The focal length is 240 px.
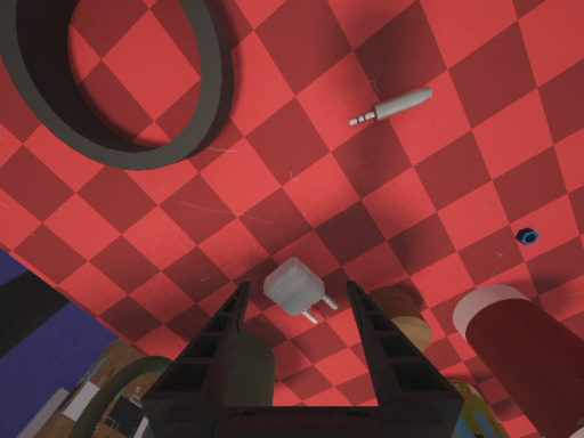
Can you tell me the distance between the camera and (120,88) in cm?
12.7

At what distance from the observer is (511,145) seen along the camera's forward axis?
0.452ft

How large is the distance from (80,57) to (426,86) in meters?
0.180

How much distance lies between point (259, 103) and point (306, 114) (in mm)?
26

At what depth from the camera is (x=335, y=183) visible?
14.6cm

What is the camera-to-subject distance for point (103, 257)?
166mm

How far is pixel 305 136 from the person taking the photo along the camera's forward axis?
0.446 ft

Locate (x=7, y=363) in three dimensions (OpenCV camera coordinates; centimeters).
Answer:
(-185.3, 94.0, 154.8)

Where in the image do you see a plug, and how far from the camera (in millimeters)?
[295, 289], 154 millimeters

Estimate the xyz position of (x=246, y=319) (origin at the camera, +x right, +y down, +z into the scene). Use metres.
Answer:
(-0.036, 0.080, 0.188)

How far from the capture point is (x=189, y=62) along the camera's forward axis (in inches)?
4.82

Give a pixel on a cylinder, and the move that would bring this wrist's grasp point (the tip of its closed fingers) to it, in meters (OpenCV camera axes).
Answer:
(403, 315), offset (0.065, 0.015, -0.012)

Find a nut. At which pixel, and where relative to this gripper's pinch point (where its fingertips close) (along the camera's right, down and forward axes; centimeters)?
(527, 236), offset (15.4, -3.4, -0.2)

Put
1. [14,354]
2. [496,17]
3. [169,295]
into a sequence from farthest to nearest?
1. [14,354]
2. [169,295]
3. [496,17]

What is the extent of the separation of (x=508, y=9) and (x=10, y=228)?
0.313 meters

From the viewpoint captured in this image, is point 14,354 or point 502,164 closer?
point 502,164

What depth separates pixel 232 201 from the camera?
151mm

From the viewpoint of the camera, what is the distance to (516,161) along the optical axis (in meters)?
0.141

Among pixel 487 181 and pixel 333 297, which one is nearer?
pixel 487 181

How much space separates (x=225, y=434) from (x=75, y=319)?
1918 millimetres
